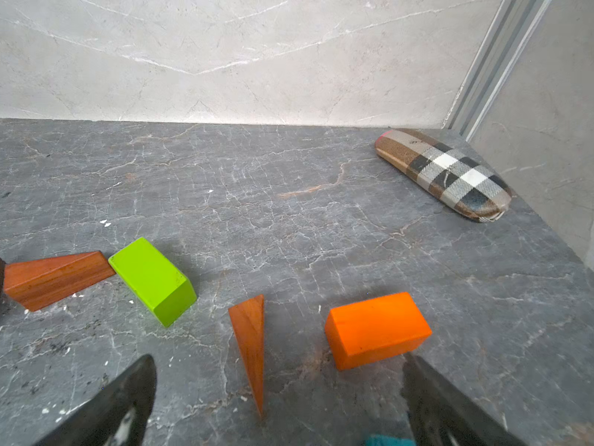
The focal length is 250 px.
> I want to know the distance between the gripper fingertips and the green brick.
0.125 m
